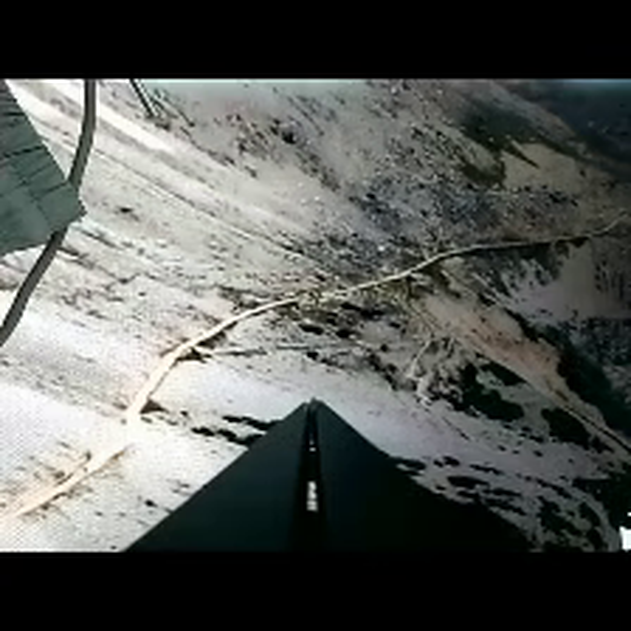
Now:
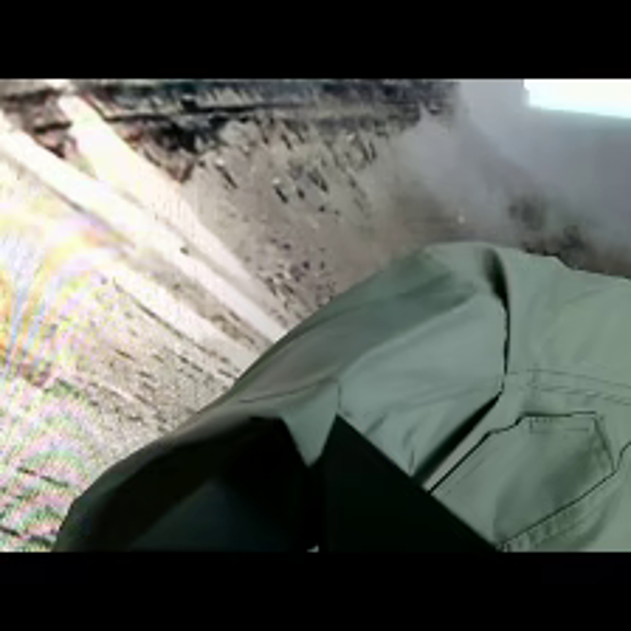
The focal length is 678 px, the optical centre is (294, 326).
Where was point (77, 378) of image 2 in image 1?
out of view
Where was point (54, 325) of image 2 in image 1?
out of view
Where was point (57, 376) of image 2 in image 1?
out of view
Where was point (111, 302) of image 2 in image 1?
out of view
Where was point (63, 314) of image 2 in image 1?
out of view
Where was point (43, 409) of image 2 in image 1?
out of view
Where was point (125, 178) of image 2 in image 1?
out of view
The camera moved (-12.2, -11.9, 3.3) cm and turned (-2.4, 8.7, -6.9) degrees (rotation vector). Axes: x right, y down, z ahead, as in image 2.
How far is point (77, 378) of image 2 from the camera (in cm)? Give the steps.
Match in image 1: out of view, so can't triangulate
Estimated depth ≈ 21.0 cm
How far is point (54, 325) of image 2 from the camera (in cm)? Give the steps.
Match in image 1: out of view, so can't triangulate
Estimated depth ≈ 20.4 cm
